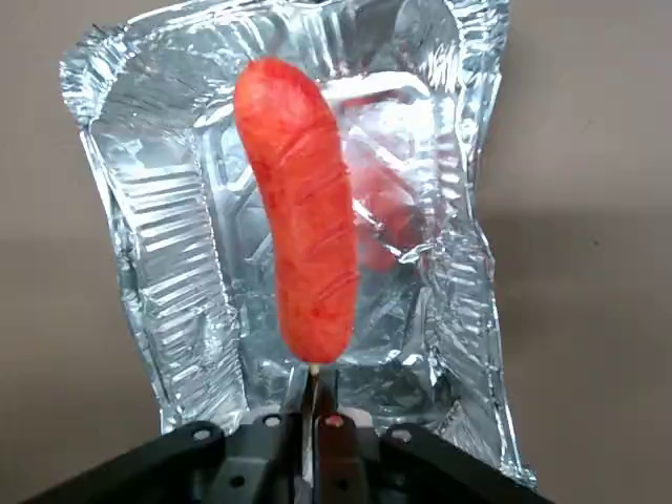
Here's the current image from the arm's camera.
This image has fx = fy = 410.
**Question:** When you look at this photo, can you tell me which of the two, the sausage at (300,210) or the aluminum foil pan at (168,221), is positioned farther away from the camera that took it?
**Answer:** The aluminum foil pan.

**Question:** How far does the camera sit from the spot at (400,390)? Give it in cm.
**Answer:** About 20.1 centimeters.

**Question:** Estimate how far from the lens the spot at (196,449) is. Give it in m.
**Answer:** About 0.098 meters.

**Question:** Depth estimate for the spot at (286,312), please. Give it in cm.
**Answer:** About 12.3 centimeters.

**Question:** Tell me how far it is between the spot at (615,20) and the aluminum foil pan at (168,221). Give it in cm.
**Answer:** About 19.9 centimeters.

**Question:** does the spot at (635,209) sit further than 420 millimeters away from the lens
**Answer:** Nope.

